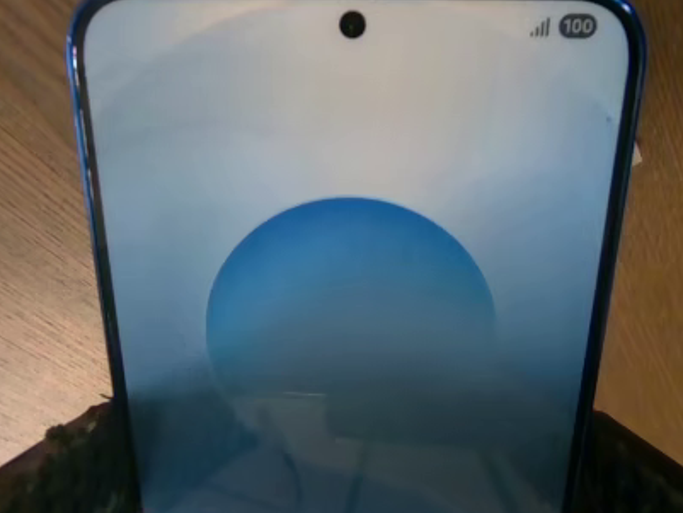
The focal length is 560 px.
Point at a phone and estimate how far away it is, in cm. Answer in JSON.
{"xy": [356, 138], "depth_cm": 7.3}
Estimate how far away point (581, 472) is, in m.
0.088
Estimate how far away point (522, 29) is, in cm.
6.8
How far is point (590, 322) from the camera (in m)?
0.079
